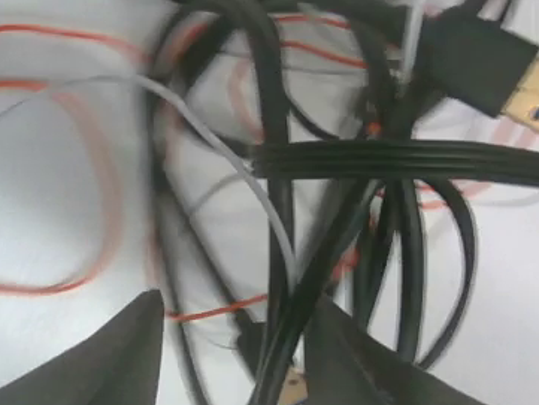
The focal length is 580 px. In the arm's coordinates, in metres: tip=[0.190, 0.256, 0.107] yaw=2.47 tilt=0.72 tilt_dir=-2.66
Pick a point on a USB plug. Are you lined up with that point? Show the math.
USB plug: at (500, 70)
Where the gripper would land, going straight down: (151, 235)
Offset right in the picture ≈ 0.080 m
Offset up in the picture ≈ 0.061 m
Picture right, in the arm's axes = (cos(yaw), sin(yaw)) = (cos(2.47), sin(2.47)) = (-0.783, 0.622)
Picture up, in the arm's axes = (-sin(yaw), cos(yaw)) = (-0.622, -0.783)
Move = offset right × picture right + offset up × picture up = 0.080 × (-0.783, 0.622) + 0.061 × (-0.622, -0.783) = (-0.101, 0.002) m
Goal = tip + move = (0.190, 0.256) + (-0.101, 0.002) = (0.089, 0.258) m
Length of the move = √((-0.101)² + 0.002²) = 0.101 m
Lined up (within 0.02 m)? 0.101 ≥ 0.02, so no
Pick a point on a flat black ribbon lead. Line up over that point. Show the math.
Flat black ribbon lead: at (411, 160)
Where the gripper would land, going straight down: (151, 235)
Offset right in the picture ≈ 0.020 m
Offset up in the picture ≈ 0.042 m
Picture right, in the arm's axes = (cos(yaw), sin(yaw)) = (cos(2.47), sin(2.47)) = (-0.783, 0.622)
Picture up, in the arm's axes = (-sin(yaw), cos(yaw)) = (-0.622, -0.783)
Move = offset right × picture right + offset up × picture up = 0.020 × (-0.783, 0.622) + 0.042 × (-0.622, -0.783) = (-0.042, -0.020) m
Goal = tip + move = (0.190, 0.256) + (-0.042, -0.020) = (0.148, 0.236) m
Length of the move = √((-0.042)² + (-0.020)²) = 0.047 m
Lined up before the move (within 0.02 m)? 0.047 ≥ 0.02, so no
